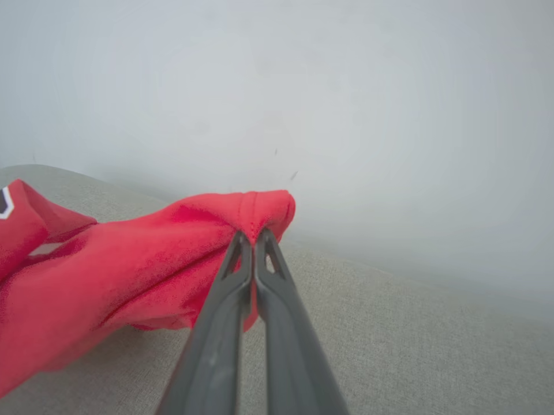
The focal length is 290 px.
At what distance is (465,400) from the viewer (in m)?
0.20

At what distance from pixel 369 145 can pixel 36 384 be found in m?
0.40

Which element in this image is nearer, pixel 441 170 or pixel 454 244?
pixel 441 170

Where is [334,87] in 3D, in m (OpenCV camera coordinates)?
(0.070, -0.147, 0.348)

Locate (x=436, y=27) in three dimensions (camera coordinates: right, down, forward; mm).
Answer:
(157, -178, 280)

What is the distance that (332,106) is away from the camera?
36.2 centimetres

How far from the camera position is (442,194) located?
0.37 m

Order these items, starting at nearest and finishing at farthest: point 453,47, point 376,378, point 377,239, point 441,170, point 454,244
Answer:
point 376,378, point 453,47, point 441,170, point 454,244, point 377,239

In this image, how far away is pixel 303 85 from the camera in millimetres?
359

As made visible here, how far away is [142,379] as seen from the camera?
0.19 meters

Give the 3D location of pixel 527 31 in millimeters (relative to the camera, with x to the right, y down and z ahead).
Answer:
(227, -160, 255)

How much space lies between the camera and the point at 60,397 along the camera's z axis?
179 mm

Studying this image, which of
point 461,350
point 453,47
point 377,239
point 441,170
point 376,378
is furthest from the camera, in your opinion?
point 377,239

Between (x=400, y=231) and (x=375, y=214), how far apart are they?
0.04m

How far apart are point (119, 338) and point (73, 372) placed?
3.5cm

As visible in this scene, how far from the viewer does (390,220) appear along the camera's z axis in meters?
0.42

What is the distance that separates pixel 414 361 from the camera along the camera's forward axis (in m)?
0.22

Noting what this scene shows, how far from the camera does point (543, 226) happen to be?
34.1 centimetres

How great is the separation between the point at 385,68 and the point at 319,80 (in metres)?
0.07

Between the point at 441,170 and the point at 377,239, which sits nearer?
the point at 441,170

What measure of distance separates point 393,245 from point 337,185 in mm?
129

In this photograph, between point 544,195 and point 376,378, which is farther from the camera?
point 544,195

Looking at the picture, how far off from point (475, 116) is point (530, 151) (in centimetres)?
6.8
